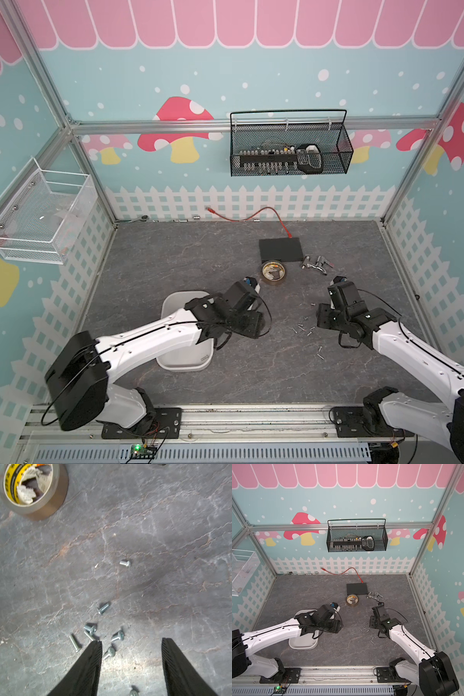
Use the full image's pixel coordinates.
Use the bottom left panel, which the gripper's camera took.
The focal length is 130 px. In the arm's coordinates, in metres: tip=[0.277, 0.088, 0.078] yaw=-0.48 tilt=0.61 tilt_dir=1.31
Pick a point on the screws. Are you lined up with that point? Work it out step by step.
Screws: at (103, 608)
Where the gripper would land, going straight down: (140, 626)
Error right in the image ≈ -0.048 m
Error up in the image ≈ 0.020 m
Image right, in the arm's axes = (cos(yaw), sin(yaw)) = (cos(-0.48), sin(-0.48)) = (0.887, -0.462)
Image up, in the arm's axes = (-sin(yaw), cos(yaw)) = (0.462, 0.887)
Move = error right · image right + error up · image up = -0.048 · (0.887, -0.462) + 0.020 · (0.462, 0.887) = (-0.033, 0.040) m
Target = tip + move = (0.277, 0.088) + (-0.033, 0.040) = (0.244, 0.128) m
Distance to move = √((-0.033)² + 0.040²) = 0.052 m
Lined up (within 0.02 m)? 0.052 ≥ 0.02, so no
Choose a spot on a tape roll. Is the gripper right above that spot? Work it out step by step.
Tape roll: at (45, 510)
Where the gripper would land, going straight down: (140, 626)
Error right in the image ≈ -0.136 m
Error up in the image ≈ 0.148 m
Image right, in the arm's axes = (cos(yaw), sin(yaw)) = (cos(-0.48), sin(-0.48)) = (0.887, -0.462)
Image up, in the arm's axes = (-sin(yaw), cos(yaw)) = (0.462, 0.887)
Move = error right · image right + error up · image up = -0.136 · (0.887, -0.462) + 0.148 · (0.462, 0.887) = (-0.052, 0.194) m
Target = tip + move = (0.277, 0.088) + (-0.052, 0.194) = (0.225, 0.282) m
Distance to move = √((-0.052)² + 0.194²) = 0.201 m
Lined up (within 0.02 m)? 0.201 ≥ 0.02, so no
